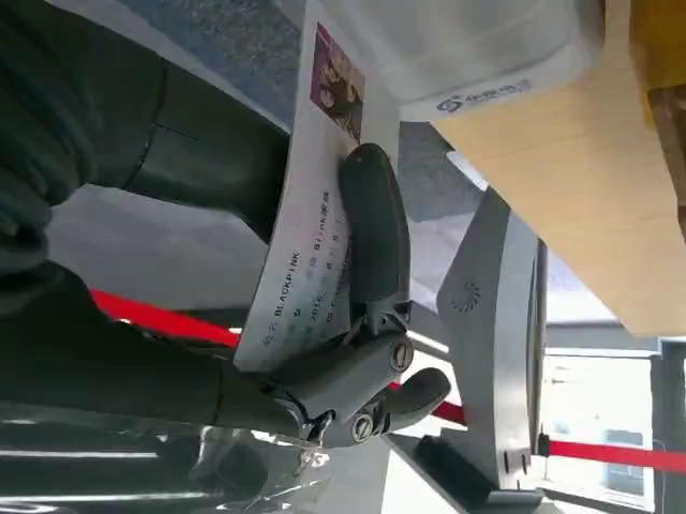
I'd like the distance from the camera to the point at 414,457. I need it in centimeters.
~107.6 cm
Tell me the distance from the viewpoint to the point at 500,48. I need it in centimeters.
~14.4 cm
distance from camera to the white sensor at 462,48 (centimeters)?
~14.6 cm
